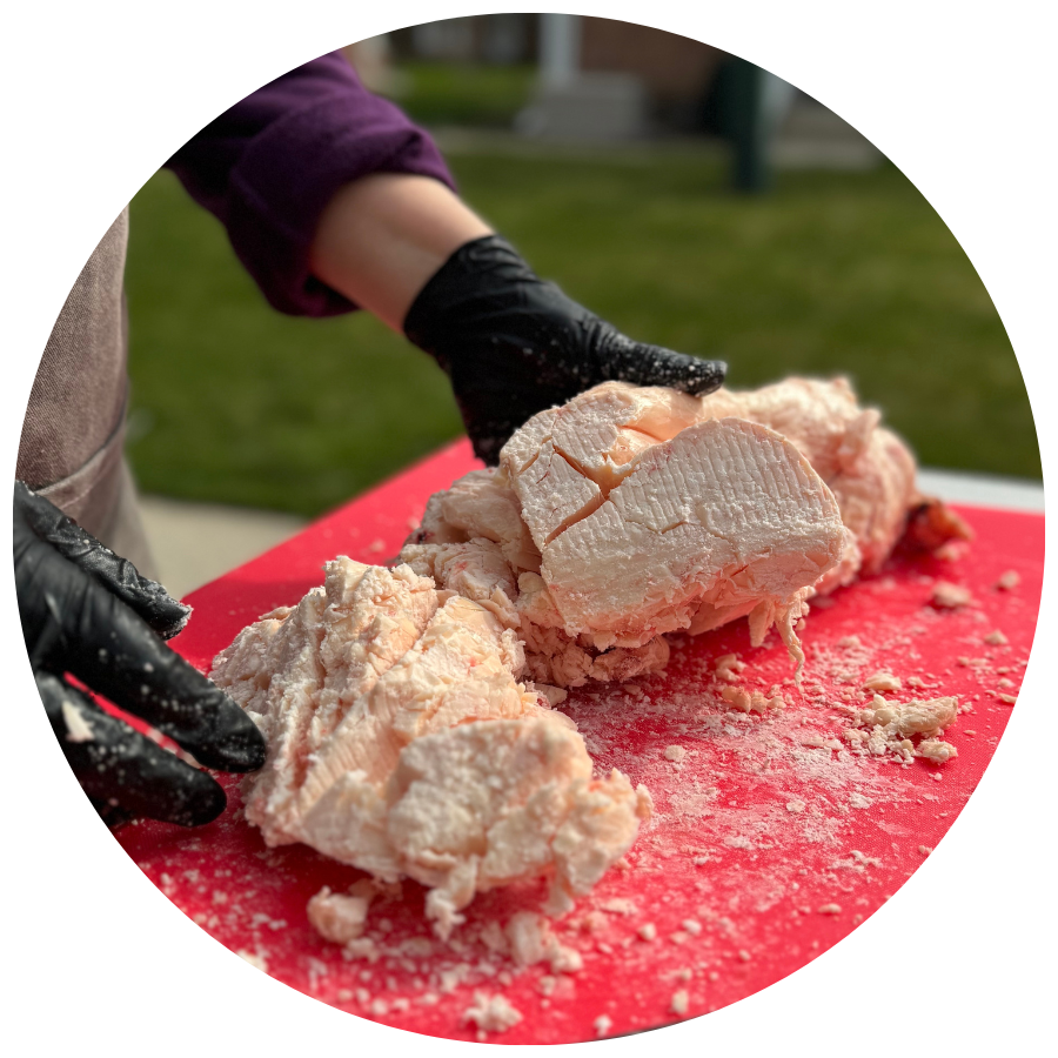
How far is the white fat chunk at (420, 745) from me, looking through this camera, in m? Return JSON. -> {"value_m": 0.555}
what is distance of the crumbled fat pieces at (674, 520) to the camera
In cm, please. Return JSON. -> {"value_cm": 63.9}
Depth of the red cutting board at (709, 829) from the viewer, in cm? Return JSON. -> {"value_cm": 60.5}
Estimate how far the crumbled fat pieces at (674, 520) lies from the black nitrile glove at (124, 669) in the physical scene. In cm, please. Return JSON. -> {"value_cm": 23.2}
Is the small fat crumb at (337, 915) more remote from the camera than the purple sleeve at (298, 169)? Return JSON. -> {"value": false}
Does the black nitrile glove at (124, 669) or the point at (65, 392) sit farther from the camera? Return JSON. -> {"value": "point at (65, 392)"}
